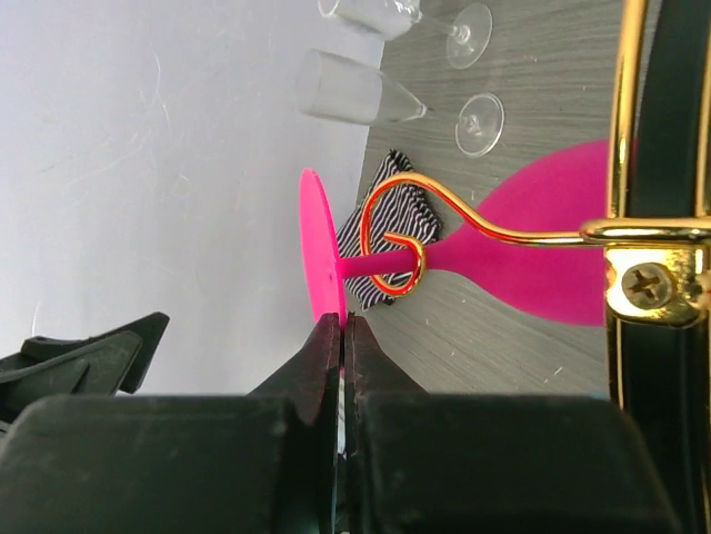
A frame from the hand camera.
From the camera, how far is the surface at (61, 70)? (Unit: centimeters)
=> ~51.7 centimeters
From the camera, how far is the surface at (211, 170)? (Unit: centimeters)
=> ~64.1 centimeters
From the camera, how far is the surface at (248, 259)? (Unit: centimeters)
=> ~71.8 centimeters
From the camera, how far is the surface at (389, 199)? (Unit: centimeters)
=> ~59.4 centimeters
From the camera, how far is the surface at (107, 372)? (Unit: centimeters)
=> ~29.1 centimeters
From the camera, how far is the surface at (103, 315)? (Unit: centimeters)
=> ~63.9 centimeters
